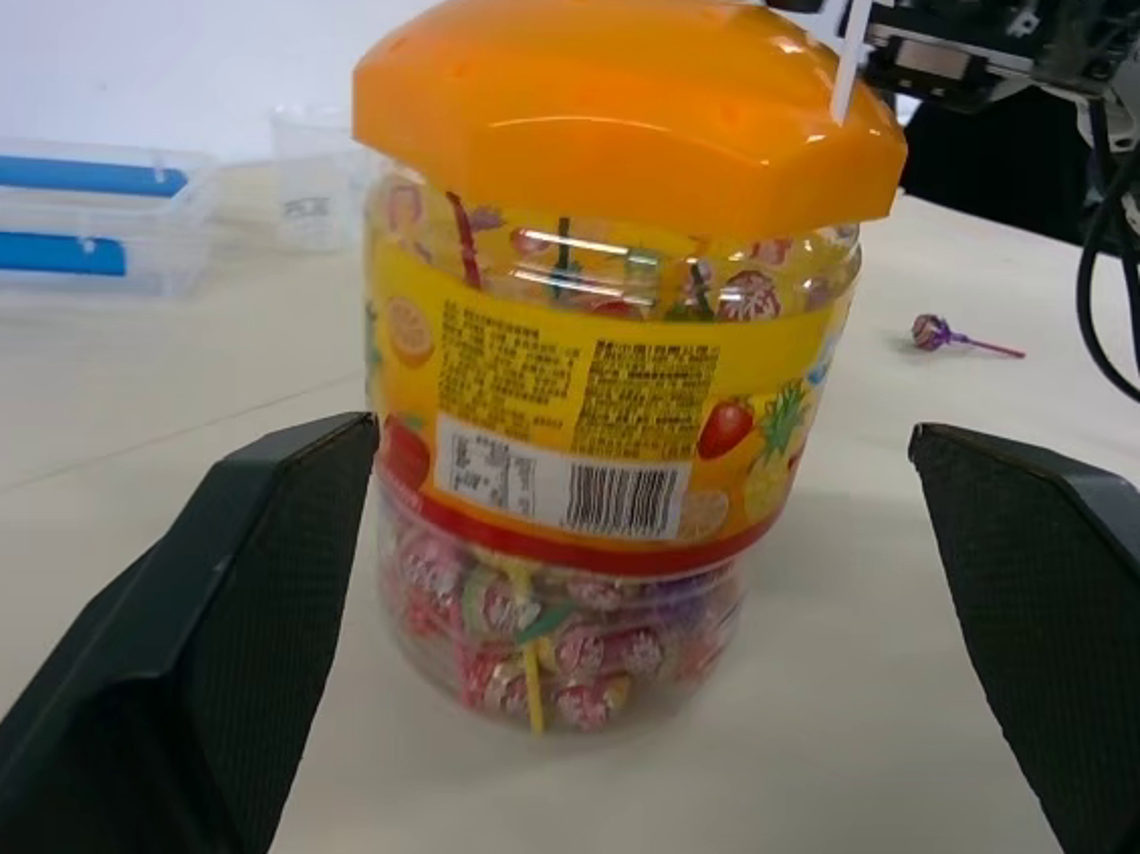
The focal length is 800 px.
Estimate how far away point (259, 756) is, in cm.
6.8
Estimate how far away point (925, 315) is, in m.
0.50
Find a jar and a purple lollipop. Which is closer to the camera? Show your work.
Jar: pixel (620, 200), depth ≈ 14.6 cm
Purple lollipop: pixel (929, 332), depth ≈ 49.2 cm
Comparison: 14.6 < 49.2
Closer to the camera: jar
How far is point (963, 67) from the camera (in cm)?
23.4
